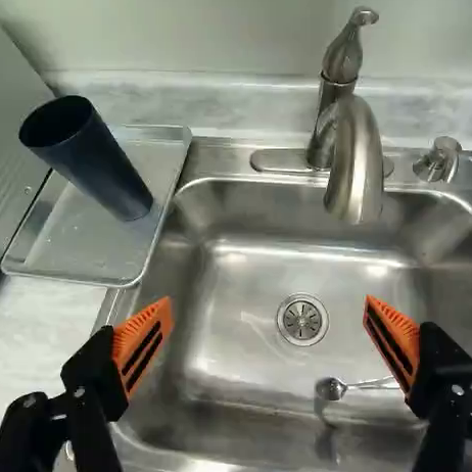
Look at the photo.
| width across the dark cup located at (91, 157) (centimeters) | 8.1 |
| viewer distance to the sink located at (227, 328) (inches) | 21.3 |
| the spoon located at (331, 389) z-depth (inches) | 19.1 |
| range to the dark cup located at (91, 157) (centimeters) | 29.3 |
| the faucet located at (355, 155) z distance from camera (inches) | 8.0 |
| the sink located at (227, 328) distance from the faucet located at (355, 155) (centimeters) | 45.4 |
